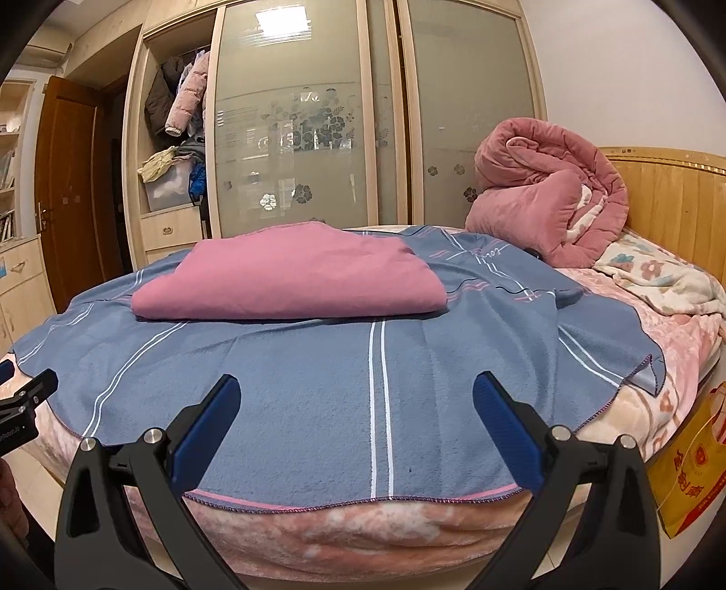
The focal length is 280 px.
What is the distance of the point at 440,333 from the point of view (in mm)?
334

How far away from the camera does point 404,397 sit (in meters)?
0.245

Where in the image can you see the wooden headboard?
(672, 195)

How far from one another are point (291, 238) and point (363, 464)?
0.404 meters

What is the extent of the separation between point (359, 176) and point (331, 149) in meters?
0.185

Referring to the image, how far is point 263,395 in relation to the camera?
245 millimetres

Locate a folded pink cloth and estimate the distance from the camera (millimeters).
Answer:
(291, 277), 383 millimeters

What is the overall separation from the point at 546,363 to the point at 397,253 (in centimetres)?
29.6

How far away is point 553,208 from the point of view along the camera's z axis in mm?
643

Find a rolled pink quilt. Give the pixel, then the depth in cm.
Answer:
[549,200], 65.5 cm

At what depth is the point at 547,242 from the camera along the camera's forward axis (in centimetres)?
63.6

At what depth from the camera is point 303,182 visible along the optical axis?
1213 millimetres

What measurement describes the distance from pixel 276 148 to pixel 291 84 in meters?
0.345

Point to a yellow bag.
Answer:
(690, 477)

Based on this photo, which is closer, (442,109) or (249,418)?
(249,418)

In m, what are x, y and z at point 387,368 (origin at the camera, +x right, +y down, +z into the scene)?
(0.029, 0.074, 0.280)

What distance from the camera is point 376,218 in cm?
129.3

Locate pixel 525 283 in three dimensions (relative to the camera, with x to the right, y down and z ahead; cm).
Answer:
(33.8, -2.6, 49.3)

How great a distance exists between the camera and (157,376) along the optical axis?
25.0 cm

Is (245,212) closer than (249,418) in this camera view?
No

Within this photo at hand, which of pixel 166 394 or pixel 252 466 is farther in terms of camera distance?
pixel 166 394

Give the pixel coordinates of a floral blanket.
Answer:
[658,282]

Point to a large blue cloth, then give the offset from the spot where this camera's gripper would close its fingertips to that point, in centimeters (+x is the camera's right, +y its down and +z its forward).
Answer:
(318, 386), offset (-4.1, 5.1, 13.1)
